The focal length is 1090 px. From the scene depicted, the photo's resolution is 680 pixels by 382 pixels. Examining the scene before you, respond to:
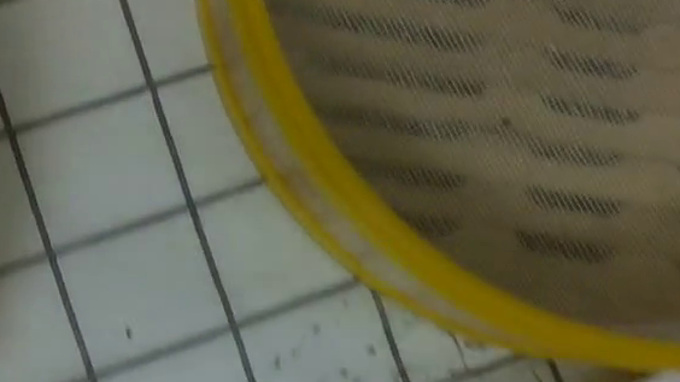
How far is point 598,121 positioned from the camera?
1.130 feet

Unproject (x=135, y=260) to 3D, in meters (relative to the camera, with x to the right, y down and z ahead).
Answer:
(-0.065, 0.022, 0.344)

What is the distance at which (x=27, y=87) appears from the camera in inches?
13.59

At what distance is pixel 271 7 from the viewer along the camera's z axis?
0.319 m

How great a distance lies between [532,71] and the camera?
1.121ft

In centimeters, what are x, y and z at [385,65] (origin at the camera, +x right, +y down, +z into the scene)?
(1.3, -3.7, 32.9)

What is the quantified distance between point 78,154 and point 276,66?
92mm

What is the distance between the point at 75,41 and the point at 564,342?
0.179m

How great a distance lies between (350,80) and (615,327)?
0.105 m

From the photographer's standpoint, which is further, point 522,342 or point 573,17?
point 573,17

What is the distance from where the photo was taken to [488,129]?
33.4cm

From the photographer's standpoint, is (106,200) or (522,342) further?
(106,200)

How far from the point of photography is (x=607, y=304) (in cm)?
33.3

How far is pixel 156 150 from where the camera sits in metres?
0.351

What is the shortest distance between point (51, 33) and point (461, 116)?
13.4cm

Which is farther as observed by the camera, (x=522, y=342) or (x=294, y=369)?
(x=294, y=369)

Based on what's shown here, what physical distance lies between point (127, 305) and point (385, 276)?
0.084 meters

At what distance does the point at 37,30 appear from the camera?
0.349 m

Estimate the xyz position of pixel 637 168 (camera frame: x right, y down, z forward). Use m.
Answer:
(0.089, -0.006, 0.346)

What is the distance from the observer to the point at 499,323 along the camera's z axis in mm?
292

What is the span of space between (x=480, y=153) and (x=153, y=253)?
0.106 m
